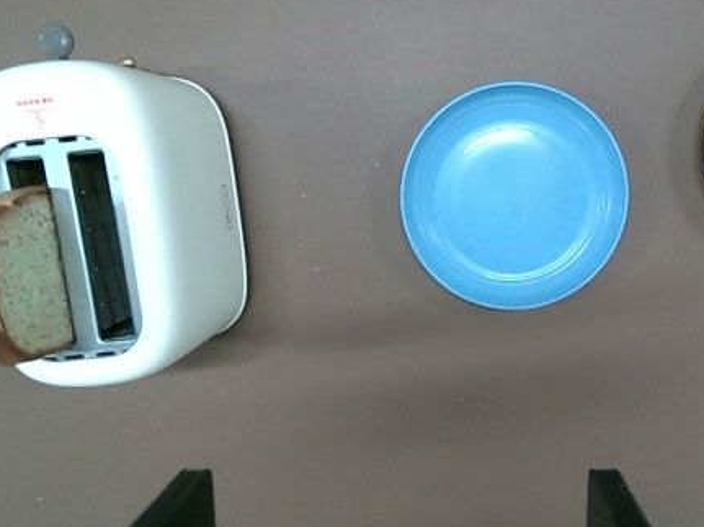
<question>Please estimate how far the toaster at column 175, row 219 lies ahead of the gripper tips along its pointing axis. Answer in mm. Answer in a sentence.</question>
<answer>Projected onto the approach axis, the distance from the fingertips to the toaster at column 175, row 219 comes to 282 mm.</answer>
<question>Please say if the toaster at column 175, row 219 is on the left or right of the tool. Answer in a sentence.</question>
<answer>To reach the toaster at column 175, row 219, the hand has to go left.</answer>
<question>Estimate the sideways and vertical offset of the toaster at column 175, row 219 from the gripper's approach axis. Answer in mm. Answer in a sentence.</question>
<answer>To center the toaster at column 175, row 219 on the tool axis, the gripper moves 177 mm left and 54 mm up.</answer>
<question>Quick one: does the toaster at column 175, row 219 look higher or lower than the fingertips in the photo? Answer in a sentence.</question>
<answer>The toaster at column 175, row 219 is higher in the photo.</answer>
